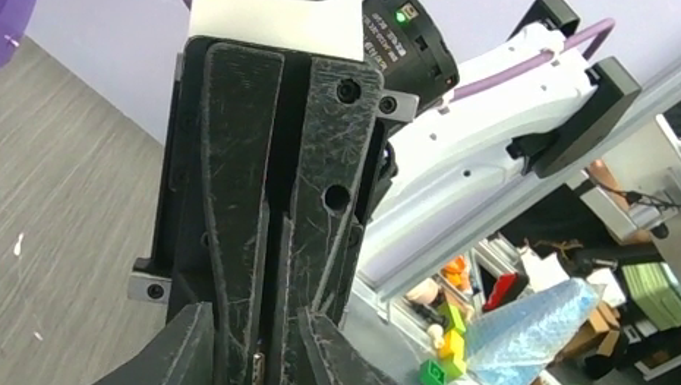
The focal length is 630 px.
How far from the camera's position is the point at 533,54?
44.3 cm

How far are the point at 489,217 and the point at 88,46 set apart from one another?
0.553 metres

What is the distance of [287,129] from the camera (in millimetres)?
189

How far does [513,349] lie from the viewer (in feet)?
3.148

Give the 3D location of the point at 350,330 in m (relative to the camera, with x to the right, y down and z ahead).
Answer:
(0.012, 0.181, 0.828)

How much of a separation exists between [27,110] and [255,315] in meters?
0.573

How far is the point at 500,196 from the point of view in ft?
2.771

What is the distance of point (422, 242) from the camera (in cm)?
90.6

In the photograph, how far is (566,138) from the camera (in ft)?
1.602

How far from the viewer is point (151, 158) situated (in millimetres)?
745

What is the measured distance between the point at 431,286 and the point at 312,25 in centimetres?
86.7

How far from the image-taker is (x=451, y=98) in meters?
0.407

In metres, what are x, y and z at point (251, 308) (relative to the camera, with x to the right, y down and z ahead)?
(-0.024, 0.030, 0.163)

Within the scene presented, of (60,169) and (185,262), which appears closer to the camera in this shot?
(185,262)

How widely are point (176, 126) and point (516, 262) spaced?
1.177 meters

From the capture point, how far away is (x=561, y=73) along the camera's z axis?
44.1 centimetres

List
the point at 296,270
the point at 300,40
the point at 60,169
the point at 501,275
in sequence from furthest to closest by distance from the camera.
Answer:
the point at 501,275, the point at 60,169, the point at 300,40, the point at 296,270

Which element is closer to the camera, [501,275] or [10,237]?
[10,237]

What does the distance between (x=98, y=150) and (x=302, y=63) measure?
0.551 m

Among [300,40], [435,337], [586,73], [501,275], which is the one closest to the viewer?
[300,40]

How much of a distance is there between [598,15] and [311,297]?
0.696 metres

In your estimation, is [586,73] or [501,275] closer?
[586,73]

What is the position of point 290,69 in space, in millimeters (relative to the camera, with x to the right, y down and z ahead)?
(-15, -36, 191)
